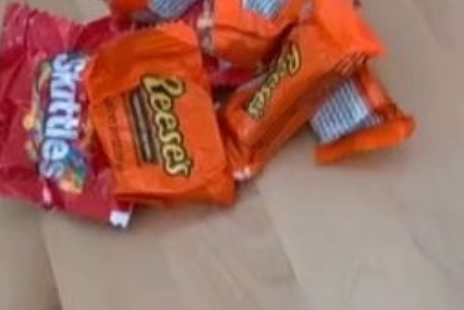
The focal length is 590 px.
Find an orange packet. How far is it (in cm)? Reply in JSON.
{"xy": [358, 123], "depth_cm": 23.4}
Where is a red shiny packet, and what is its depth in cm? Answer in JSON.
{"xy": [37, 162], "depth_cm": 25.1}
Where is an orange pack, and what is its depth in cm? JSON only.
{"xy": [151, 105], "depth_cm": 24.7}
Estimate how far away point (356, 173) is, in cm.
24.2
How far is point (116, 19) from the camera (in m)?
0.280
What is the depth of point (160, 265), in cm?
24.8
